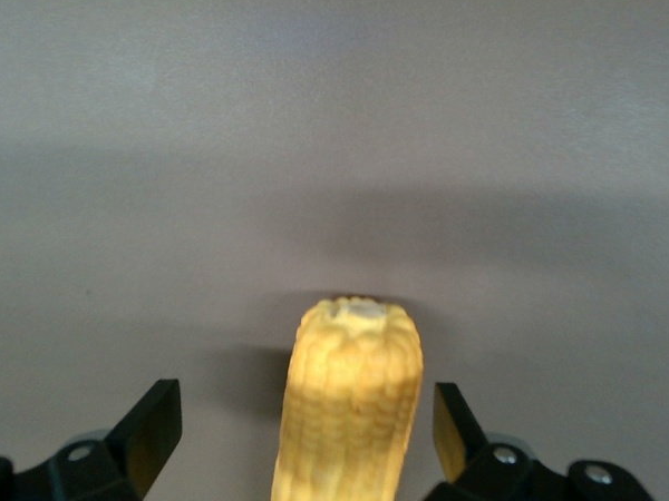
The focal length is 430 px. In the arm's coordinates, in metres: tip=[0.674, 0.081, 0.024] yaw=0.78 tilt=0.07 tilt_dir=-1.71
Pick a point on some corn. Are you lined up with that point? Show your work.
Corn: at (348, 406)
Spot straight below the gripper: (311, 392)
Error right in the image ≈ 0.015 m
Error up in the image ≈ 0.006 m (as if seen from straight overhead; perspective puts the point's pixel below the landing spot)
Image right, in the arm's axes = (cos(yaw), sin(yaw)) = (cos(0.78), sin(0.78)) = (0.711, 0.703)
Image up, in the arm's axes = (-sin(yaw), cos(yaw)) = (-0.703, 0.711)
Move = error right × image right + error up × image up = 0.015 × (0.711, 0.703) + 0.006 × (-0.703, 0.711) = (0.006, 0.015) m
Goal = tip + move = (0.674, 0.081) + (0.006, 0.015) = (0.680, 0.096) m
Distance to move = √(0.006² + 0.015²) = 0.016 m
Lined up (within 0.02 m)? 0.016 < 0.02, so yes
